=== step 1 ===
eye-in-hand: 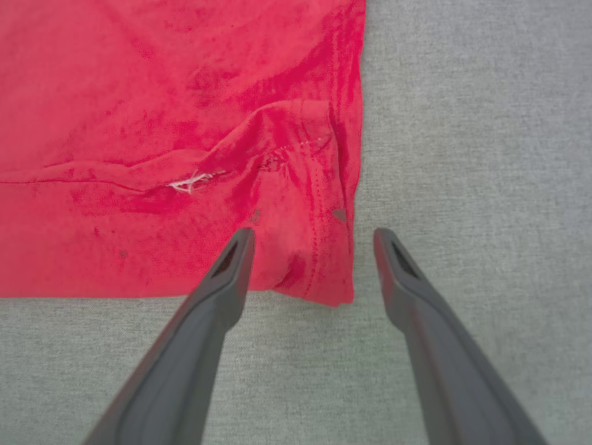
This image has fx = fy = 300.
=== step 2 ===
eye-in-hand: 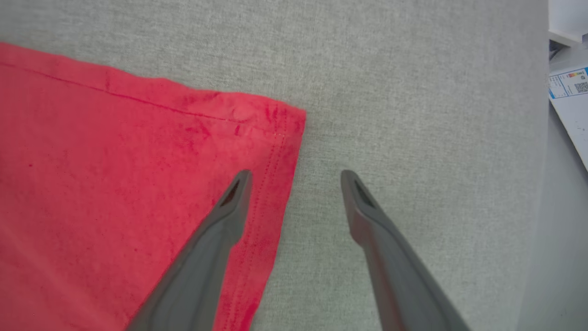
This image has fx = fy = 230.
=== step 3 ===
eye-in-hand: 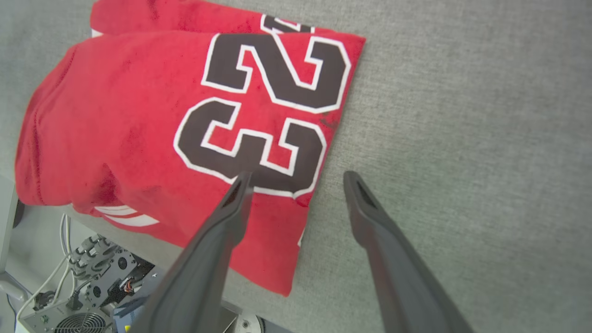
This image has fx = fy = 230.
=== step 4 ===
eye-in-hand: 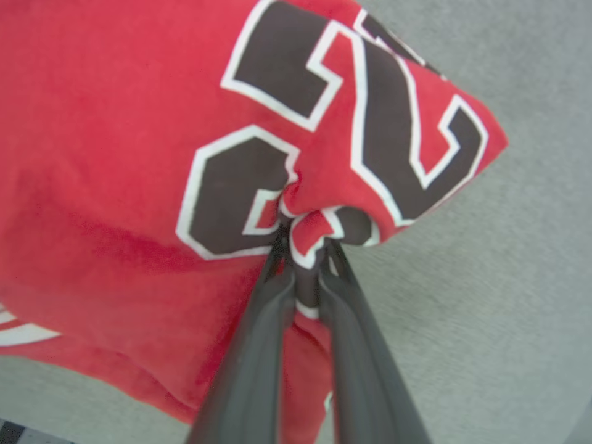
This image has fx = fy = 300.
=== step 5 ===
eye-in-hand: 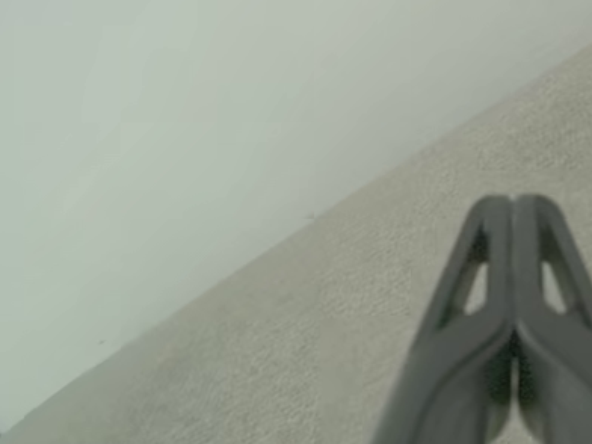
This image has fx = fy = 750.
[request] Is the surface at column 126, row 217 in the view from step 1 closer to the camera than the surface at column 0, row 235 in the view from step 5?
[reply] yes
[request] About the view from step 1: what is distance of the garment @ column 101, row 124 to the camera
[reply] 166mm
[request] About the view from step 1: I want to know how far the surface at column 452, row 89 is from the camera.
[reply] 155mm
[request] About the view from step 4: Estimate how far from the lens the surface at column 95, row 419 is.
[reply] 137mm
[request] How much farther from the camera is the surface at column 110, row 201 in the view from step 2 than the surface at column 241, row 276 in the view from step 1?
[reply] 31mm
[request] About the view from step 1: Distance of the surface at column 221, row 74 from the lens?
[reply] 162mm
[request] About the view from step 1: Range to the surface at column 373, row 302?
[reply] 145mm
